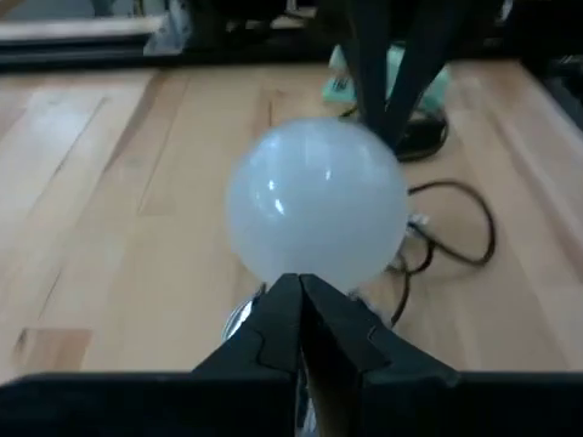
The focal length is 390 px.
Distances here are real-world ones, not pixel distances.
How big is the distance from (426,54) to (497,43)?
0.400 metres

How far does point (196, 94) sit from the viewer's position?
0.433 m

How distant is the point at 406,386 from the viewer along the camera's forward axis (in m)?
0.047

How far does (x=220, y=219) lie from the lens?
0.302 meters

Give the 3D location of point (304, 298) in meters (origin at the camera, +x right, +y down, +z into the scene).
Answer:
(0.003, 0.018, 0.090)

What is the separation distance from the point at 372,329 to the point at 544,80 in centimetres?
48.3

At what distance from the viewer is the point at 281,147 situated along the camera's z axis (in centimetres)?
13.0

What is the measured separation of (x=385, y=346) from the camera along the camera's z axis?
6.6 cm

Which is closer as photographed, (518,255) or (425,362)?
(425,362)

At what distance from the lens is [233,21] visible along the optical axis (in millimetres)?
465

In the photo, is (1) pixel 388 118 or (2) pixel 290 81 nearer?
(1) pixel 388 118

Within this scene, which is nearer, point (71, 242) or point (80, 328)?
point (80, 328)

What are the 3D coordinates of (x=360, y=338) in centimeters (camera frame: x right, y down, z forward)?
(1.2, 2.1, 6.9)

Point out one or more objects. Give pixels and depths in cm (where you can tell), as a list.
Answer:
- cord [451, 253]
- bulb [316, 216]: 12.2 cm

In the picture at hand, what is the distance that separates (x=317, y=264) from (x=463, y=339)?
154mm

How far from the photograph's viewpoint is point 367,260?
0.130 meters

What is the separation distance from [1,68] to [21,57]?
0.028 meters

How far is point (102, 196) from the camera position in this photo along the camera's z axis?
0.319 m
